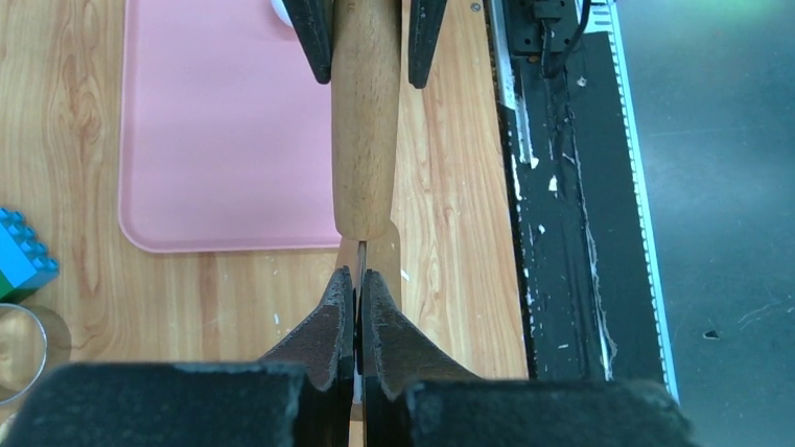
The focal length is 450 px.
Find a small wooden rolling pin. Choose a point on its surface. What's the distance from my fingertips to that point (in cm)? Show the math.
Where the fingertips would meet: at (359, 279), depth ≈ 14.9 cm
Small wooden rolling pin: at (366, 66), depth ≈ 13.6 cm
Forward = object depth - fingertip depth = 13.6 - 14.9 = -1.3 cm
Right of the fingertips ≈ 0.2 cm
Down from the fingertips ≈ -6.6 cm
Straight-line distance = √(forward² + right² + down²) = √((-1.3)² + 0.2² + (-6.6)²) = 6.7 cm
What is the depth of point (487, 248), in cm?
40.1
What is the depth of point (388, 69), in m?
0.138
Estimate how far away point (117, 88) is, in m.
0.388
